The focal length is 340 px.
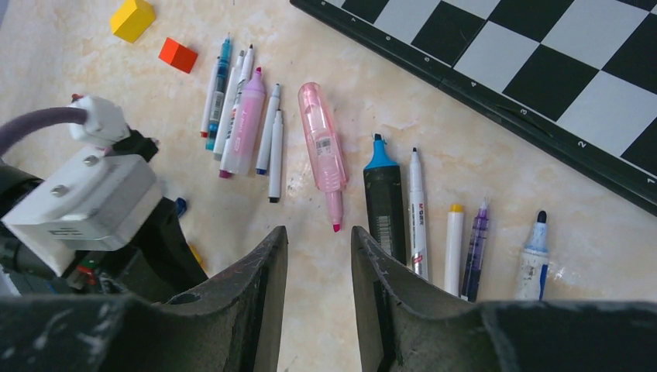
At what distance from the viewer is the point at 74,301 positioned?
0.112 feet

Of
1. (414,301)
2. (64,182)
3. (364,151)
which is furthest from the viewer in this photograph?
(364,151)

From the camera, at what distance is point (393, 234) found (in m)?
0.24

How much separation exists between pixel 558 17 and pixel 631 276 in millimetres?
156

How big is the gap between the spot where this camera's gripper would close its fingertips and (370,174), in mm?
108

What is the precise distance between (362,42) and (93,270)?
0.23m

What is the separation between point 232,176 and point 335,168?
0.12 metres

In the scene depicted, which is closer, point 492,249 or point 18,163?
point 492,249

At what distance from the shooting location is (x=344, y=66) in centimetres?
28.4

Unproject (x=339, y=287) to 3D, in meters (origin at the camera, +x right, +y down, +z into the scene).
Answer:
(0.009, 0.079, 0.265)

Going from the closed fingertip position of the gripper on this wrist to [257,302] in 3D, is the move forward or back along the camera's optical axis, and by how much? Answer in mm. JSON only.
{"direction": "back", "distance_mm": 71}

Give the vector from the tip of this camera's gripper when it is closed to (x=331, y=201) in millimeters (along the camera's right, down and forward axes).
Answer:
(6, -10, 116)

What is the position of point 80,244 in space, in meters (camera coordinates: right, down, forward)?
(-0.116, 0.026, 0.156)

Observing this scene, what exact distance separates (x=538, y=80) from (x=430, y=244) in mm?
124

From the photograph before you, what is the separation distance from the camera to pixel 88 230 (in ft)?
0.47

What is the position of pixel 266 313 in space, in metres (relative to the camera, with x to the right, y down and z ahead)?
(-0.017, 0.033, 0.089)

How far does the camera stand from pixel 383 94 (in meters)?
0.27

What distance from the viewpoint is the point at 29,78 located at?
554 millimetres

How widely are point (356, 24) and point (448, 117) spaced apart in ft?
0.33

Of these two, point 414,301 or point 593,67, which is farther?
point 593,67

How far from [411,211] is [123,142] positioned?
0.591 ft

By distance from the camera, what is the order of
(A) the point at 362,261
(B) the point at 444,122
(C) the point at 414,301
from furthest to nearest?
(B) the point at 444,122
(A) the point at 362,261
(C) the point at 414,301

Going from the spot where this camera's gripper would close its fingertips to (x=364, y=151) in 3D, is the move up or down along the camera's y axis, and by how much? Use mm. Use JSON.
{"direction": "up", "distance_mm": 50}

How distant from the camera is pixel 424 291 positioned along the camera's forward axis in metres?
0.08

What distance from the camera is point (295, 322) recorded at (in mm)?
280

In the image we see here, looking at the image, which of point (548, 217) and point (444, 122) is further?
point (444, 122)

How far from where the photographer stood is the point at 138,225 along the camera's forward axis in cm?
16.2
